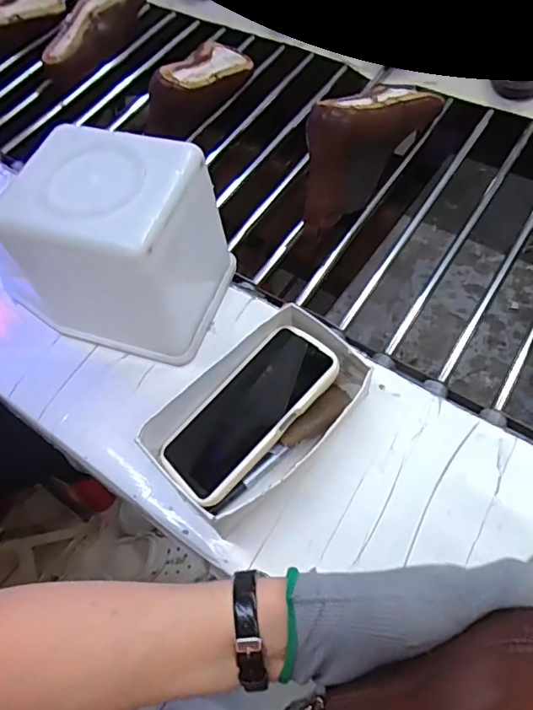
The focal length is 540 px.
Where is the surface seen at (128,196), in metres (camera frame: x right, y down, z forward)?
(-0.112, -0.128, 0.437)

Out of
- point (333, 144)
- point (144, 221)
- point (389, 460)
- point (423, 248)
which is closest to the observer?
point (144, 221)

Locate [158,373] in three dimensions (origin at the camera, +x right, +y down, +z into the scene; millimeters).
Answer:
(-107, 19, 535)

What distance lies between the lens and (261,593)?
0.896 feet

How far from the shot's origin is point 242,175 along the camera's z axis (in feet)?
2.409

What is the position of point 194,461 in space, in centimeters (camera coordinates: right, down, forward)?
(-6.4, 9.5, 48.1)

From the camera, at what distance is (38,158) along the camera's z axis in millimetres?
462

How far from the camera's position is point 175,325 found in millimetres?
503

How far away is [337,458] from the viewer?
1.557ft

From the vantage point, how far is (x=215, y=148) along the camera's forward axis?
75.4cm

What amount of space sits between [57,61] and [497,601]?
93.6cm

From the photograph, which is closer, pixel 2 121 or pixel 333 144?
pixel 333 144

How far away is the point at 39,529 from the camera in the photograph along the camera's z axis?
109.9 centimetres

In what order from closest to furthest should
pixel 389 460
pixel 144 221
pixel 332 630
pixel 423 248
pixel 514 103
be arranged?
pixel 332 630 < pixel 144 221 < pixel 389 460 < pixel 514 103 < pixel 423 248

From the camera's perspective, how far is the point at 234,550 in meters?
0.439

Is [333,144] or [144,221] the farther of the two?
[333,144]

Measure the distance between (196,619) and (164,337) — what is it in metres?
0.292

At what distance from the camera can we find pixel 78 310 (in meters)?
0.525

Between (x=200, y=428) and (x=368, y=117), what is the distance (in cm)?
38.1

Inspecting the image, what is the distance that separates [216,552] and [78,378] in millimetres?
229

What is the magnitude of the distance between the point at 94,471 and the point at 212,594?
257mm

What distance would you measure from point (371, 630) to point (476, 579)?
0.055 metres

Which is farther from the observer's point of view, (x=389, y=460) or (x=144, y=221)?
(x=389, y=460)
